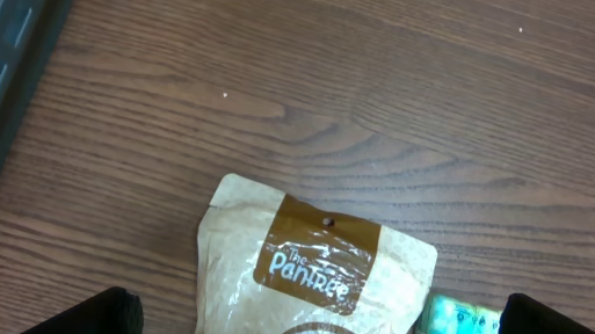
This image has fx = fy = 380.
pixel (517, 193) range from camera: 27 centimeters.
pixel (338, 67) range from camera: 28 centimeters.
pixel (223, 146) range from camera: 27 centimeters.
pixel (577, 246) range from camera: 26 centimeters.
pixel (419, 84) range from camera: 28 centimeters.
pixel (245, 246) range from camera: 23 centimeters.
